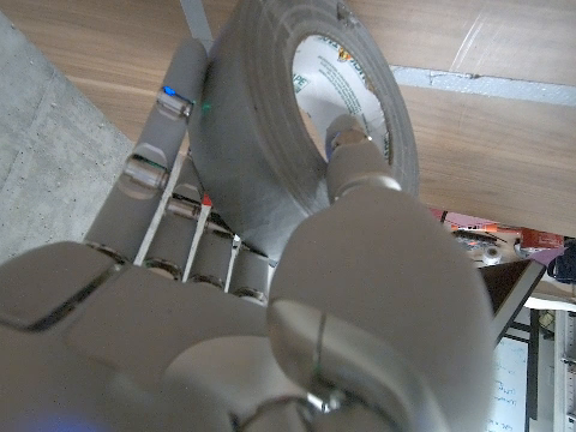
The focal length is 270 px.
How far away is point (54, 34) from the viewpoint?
0.260 m

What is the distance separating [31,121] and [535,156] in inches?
22.82

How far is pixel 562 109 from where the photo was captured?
0.250m

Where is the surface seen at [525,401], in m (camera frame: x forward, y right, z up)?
(1.804, 1.426, -1.051)

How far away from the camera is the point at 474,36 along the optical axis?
204mm

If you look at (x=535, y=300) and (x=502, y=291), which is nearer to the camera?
(x=502, y=291)

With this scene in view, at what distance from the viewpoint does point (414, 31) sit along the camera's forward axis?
0.676 feet

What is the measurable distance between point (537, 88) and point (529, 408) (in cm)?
232.7

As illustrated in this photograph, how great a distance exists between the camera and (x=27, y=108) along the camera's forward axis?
292 mm

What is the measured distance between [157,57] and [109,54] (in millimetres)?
62

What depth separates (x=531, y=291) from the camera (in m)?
0.543

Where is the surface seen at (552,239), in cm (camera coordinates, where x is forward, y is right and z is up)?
(63.0, 54.3, -4.7)

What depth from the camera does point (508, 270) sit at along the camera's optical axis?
1.943 ft

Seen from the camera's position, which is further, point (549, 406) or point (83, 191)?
point (549, 406)

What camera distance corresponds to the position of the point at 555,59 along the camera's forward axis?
0.211 metres

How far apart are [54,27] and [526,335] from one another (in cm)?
256.6

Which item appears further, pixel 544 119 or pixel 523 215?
pixel 523 215

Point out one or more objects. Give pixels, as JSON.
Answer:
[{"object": "tape", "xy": [294, 120]}]
